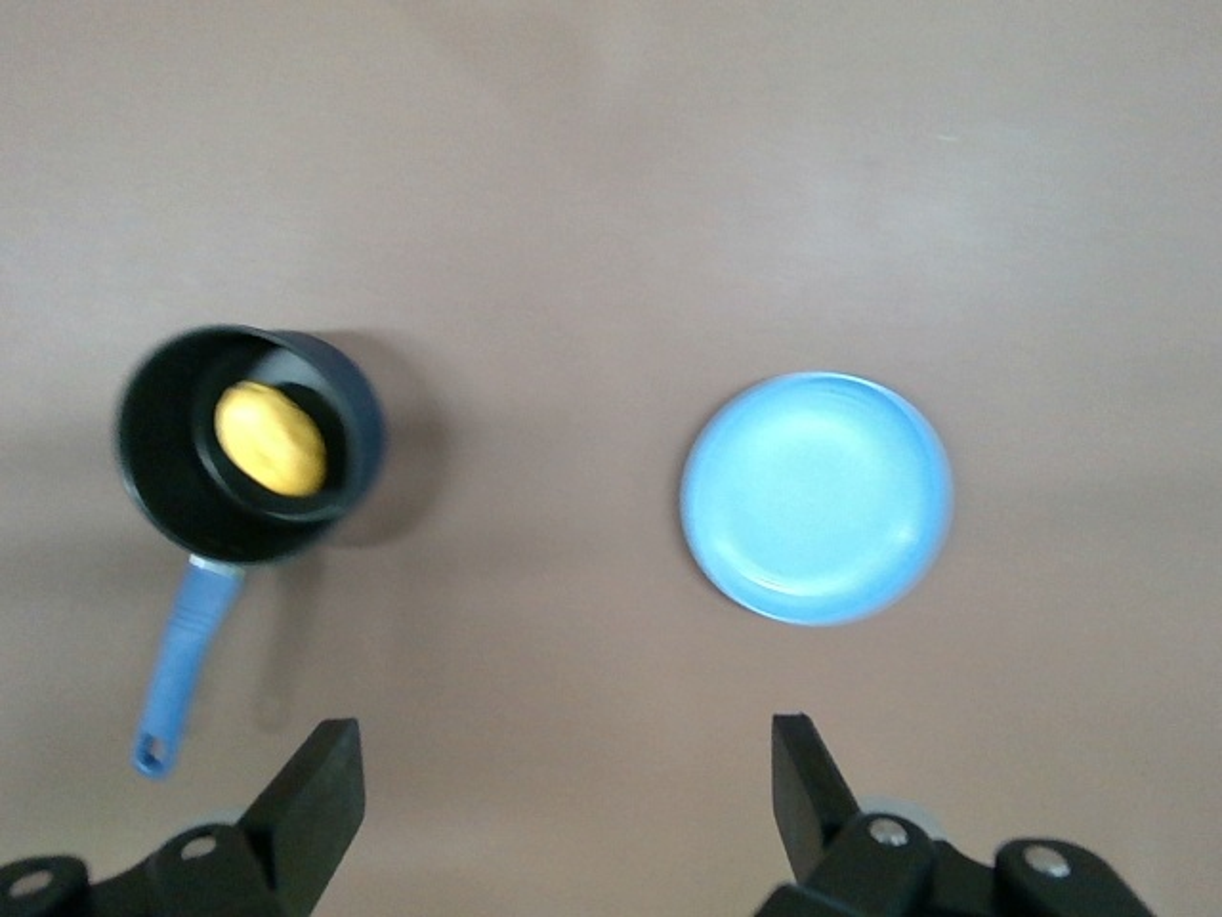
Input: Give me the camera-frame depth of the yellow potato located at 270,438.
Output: 529 mm
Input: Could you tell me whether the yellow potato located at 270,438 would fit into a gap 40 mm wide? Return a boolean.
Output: false
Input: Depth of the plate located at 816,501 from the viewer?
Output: 578 mm
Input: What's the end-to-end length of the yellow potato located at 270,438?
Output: 91 mm
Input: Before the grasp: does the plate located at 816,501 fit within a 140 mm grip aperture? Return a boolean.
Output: false
